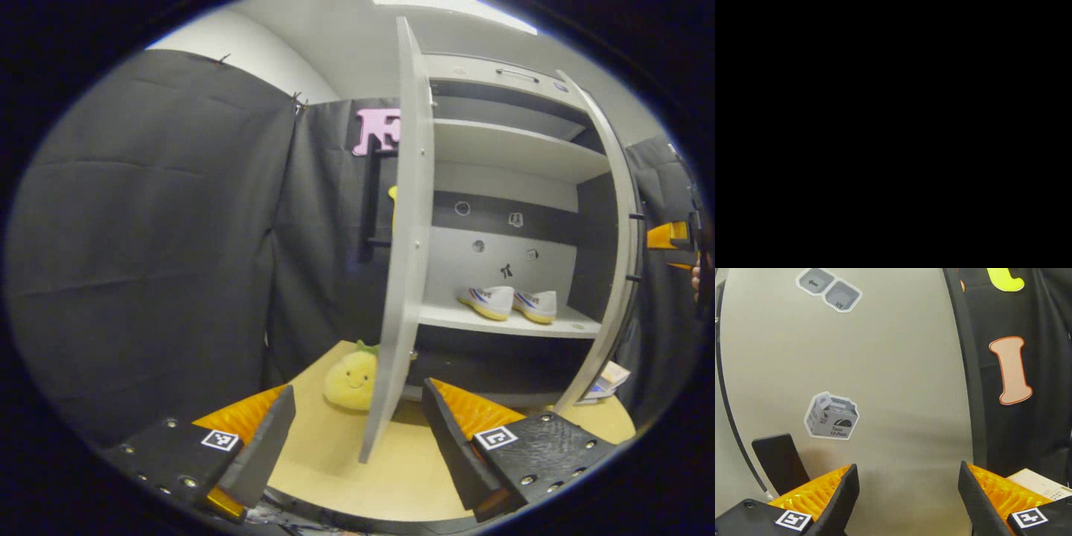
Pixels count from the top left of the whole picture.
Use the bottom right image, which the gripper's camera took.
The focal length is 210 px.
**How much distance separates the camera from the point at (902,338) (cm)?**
22.7 centimeters or so.

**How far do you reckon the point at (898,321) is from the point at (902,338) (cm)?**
I get 2.5 centimeters.

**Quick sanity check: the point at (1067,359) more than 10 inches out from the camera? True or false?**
true

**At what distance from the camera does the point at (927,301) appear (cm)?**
Around 21.9 centimeters.

